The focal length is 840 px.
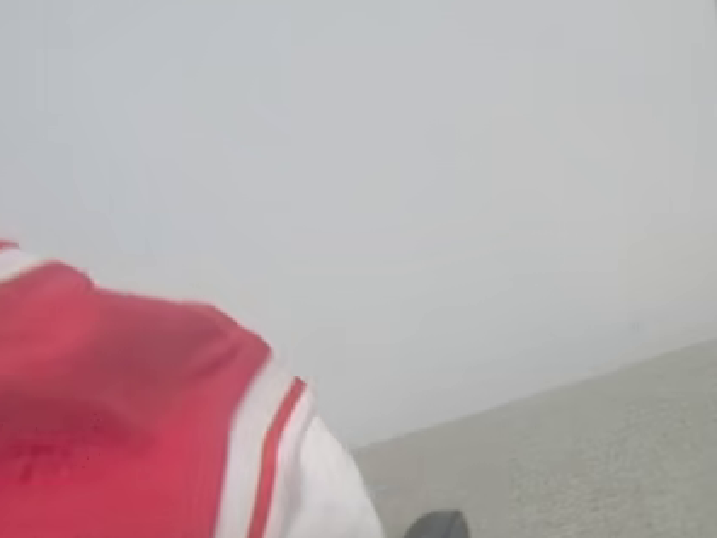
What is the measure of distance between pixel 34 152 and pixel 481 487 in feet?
1.158

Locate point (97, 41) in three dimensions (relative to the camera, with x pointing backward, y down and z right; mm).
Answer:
(-562, -127, -142)

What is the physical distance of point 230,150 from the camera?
0.573 metres

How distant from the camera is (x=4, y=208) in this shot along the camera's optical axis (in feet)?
1.966

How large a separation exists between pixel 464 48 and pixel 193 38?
0.156 meters

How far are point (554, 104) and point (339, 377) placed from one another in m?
0.238

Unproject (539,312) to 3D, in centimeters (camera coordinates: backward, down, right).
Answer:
(-58.8, 2.9, 12.3)

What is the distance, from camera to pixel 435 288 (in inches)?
23.16

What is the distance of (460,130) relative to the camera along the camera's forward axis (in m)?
0.555

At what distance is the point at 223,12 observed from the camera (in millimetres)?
549

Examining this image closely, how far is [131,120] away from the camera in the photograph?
574mm

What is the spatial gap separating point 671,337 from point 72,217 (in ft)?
1.310

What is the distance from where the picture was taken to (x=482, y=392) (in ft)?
2.003

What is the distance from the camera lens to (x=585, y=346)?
0.594m

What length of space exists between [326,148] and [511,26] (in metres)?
0.138

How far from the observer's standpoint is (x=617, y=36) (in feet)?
1.721

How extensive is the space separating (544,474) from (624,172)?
0.253 metres

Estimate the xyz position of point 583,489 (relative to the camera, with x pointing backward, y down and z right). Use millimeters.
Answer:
(-351, 95, 94)
